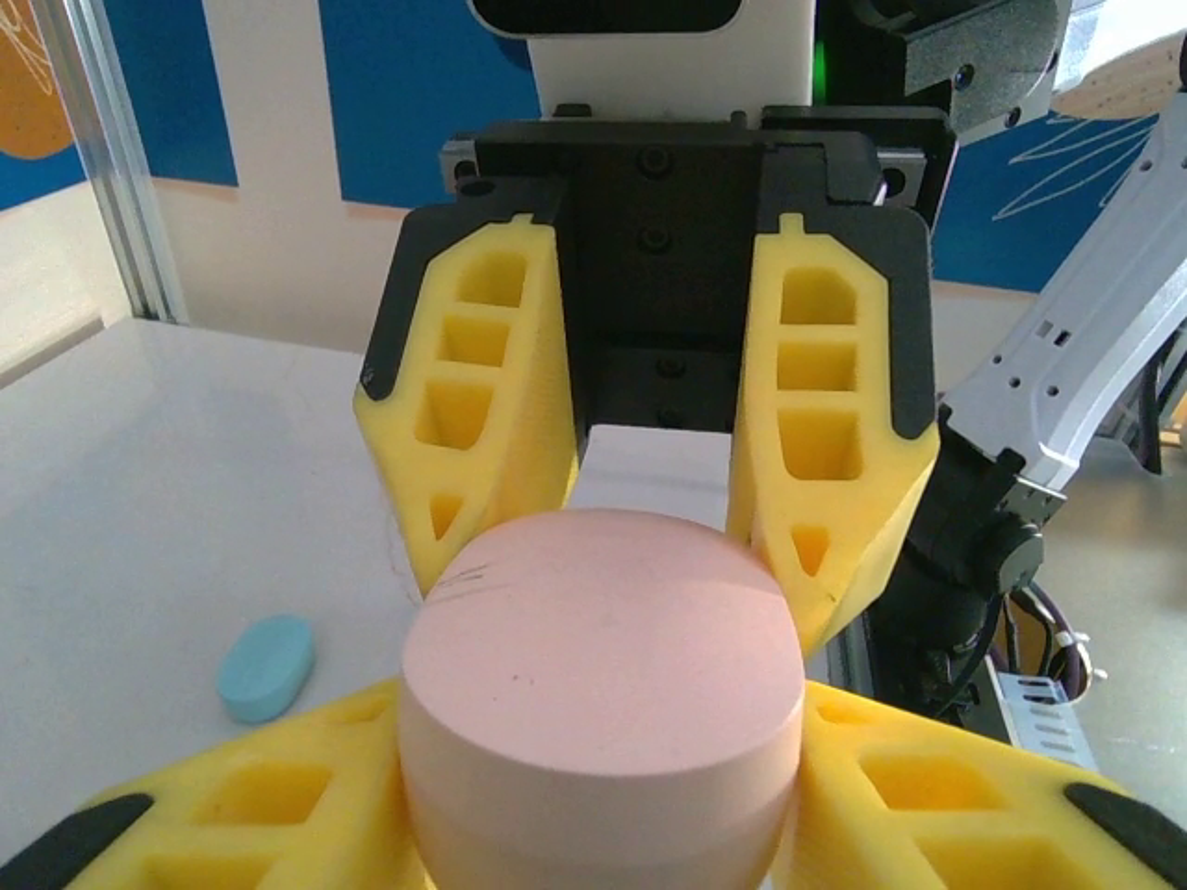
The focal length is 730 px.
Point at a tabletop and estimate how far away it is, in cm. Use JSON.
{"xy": [151, 483], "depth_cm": 54.6}
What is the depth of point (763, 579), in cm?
8.3
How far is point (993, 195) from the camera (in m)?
0.616
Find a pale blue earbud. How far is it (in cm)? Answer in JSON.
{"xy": [264, 670], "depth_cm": 39.2}
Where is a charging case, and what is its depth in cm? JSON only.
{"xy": [603, 698], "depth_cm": 6.3}
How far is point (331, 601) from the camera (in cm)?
46.5
